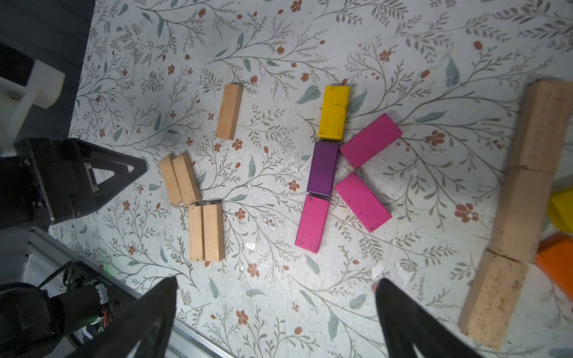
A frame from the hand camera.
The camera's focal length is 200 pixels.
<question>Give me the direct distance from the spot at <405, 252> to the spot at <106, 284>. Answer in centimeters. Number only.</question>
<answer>49.6</answer>
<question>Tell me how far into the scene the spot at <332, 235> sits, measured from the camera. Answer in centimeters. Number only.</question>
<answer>24.6</answer>
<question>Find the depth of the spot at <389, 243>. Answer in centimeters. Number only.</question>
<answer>22.4</answer>
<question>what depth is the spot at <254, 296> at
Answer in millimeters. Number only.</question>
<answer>277</answer>
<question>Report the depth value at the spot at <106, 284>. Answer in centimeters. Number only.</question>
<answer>37.4</answer>
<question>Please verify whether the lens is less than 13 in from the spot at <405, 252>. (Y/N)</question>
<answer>Y</answer>
